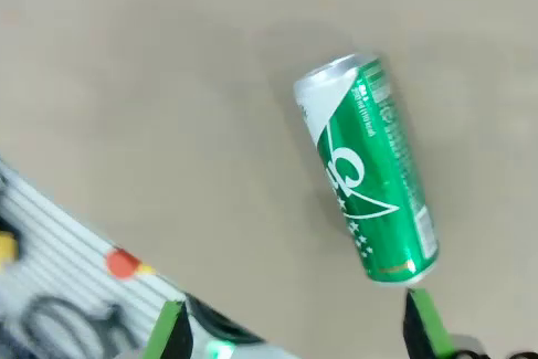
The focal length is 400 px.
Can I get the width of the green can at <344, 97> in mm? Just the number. 46
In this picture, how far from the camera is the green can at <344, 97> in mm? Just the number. 191
